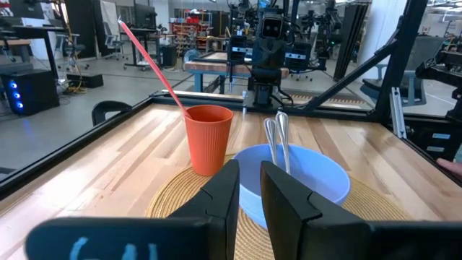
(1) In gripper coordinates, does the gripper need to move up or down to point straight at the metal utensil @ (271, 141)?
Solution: down
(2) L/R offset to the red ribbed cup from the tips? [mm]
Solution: 45 mm left
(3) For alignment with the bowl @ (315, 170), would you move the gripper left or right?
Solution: right
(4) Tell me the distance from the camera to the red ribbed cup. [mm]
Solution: 371 mm
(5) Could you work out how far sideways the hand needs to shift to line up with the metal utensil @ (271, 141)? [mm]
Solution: 53 mm right
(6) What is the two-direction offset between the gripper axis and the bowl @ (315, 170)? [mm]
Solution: 115 mm right and 120 mm down
